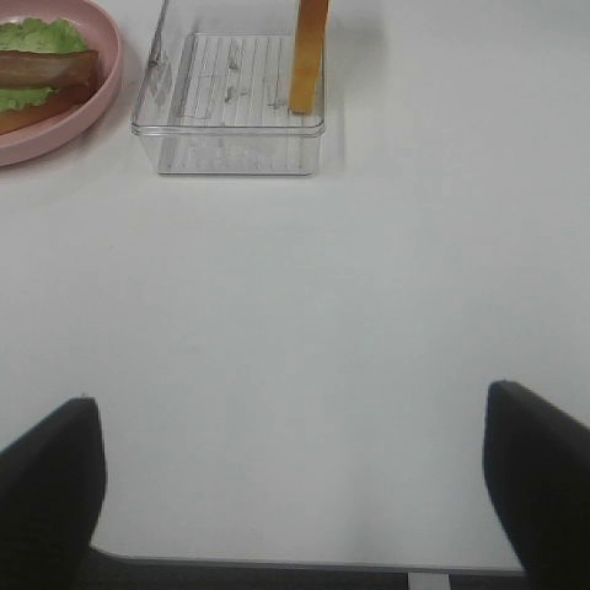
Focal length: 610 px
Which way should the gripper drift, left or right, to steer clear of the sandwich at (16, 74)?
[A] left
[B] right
[B]
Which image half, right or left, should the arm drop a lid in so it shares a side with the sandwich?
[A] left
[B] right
[A]
